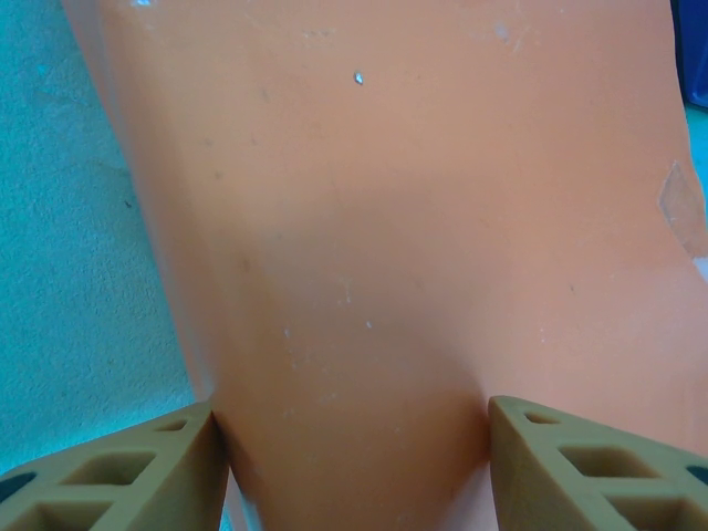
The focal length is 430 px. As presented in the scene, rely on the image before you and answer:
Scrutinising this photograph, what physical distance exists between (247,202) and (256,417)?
36 millimetres

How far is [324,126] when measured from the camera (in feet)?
0.26

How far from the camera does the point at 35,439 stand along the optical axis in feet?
0.35

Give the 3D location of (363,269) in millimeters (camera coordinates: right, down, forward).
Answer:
(2, 1, 78)

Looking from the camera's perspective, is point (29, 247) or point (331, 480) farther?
point (29, 247)

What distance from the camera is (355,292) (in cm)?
7.6

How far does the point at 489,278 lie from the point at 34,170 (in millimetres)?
116

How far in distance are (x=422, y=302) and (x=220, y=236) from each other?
40 mm

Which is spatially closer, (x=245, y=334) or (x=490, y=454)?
(x=245, y=334)

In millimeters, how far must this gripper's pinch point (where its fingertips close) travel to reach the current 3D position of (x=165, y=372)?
60

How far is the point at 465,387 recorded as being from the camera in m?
0.09

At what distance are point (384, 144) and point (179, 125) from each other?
0.125 ft

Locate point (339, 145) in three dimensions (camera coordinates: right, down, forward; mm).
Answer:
(-2, -22, 79)

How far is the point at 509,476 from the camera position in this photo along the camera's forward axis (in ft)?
0.26

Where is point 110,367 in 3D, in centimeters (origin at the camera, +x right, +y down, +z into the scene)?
(-6.5, 2.8, 11.6)

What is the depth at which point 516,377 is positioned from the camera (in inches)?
3.80

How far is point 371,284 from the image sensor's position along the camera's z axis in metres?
0.08

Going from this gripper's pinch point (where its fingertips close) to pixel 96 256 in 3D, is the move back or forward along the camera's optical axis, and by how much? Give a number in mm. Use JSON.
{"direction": "forward", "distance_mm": 22}

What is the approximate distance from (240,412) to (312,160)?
0.147 feet

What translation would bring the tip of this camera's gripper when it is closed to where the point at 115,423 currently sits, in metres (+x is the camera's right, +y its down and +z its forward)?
(-0.064, 0.009, 0.022)

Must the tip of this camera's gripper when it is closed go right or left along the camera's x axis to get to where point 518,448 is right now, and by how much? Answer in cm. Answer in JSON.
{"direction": "right", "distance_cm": 2.9}

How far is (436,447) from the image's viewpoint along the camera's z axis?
0.08 m

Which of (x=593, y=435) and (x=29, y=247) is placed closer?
(x=593, y=435)

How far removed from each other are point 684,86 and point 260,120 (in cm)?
31.2

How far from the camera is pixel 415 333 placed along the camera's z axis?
0.08m
